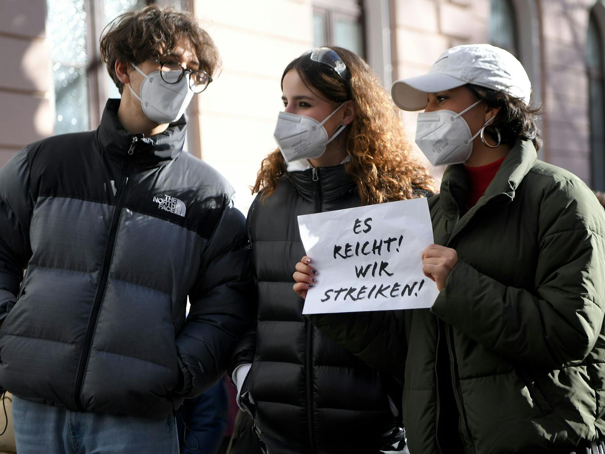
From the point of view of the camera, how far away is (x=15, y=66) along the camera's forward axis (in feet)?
16.5

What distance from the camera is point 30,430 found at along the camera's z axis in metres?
2.31

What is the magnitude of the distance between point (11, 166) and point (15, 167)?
0.02 m

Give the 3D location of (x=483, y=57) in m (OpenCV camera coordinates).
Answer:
(0.54, -0.51, 2.13)

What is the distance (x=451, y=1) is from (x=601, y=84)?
478 centimetres

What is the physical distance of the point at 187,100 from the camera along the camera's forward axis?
8.77 ft

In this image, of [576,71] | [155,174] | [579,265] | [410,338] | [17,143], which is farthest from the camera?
[576,71]

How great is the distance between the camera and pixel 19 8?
16.5ft

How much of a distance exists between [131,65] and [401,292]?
1359 mm

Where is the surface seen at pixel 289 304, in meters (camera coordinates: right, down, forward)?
(-0.05, 0.26, 2.39)

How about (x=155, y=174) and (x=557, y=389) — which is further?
(x=155, y=174)

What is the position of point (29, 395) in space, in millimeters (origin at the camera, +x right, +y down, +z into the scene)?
(-886, 547, 2275)

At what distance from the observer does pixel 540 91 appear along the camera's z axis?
33.8ft

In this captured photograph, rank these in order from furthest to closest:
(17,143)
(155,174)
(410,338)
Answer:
(17,143) > (155,174) > (410,338)

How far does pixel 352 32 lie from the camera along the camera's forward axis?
8126 millimetres

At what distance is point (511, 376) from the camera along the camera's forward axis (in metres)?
1.87

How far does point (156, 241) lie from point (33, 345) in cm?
52

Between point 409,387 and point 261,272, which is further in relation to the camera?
point 261,272

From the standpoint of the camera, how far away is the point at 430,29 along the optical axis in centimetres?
834

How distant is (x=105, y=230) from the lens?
2.39 metres

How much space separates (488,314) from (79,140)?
5.26 ft

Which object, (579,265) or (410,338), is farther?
(410,338)

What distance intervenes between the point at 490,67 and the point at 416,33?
6348 mm
